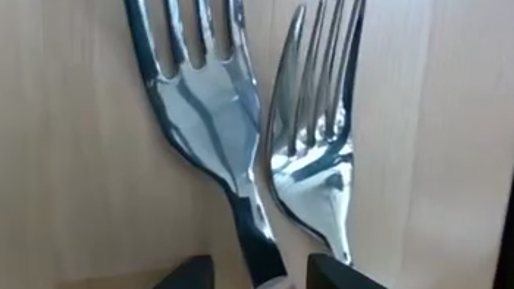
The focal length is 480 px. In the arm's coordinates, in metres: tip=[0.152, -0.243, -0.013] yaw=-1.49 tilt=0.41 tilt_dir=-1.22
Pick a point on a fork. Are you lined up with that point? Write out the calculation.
Fork: pixel (310, 145)
Spot straight below the gripper: (255, 272)
Error right in the picture ≈ 0.012 m
Error up in the picture ≈ 0.029 m
Picture right, in the arm's axes = (cos(yaw), sin(yaw)) = (cos(-1.49), sin(-1.49)) = (0.081, -0.997)
Picture up, in the arm's axes = (-sin(yaw), cos(yaw)) = (0.997, 0.081)
Move = error right · picture right + error up · picture up = 0.012 · (0.081, -0.997) + 0.029 · (0.997, 0.081) = (0.030, -0.010) m
New position = tip + move = (0.152, -0.243) + (0.030, -0.010) = (0.182, -0.253) m
Length of the move = √(0.030² + (-0.010)²) = 0.032 m
Lined up (within 0.02 m)? 0.032 ≥ 0.02, so no
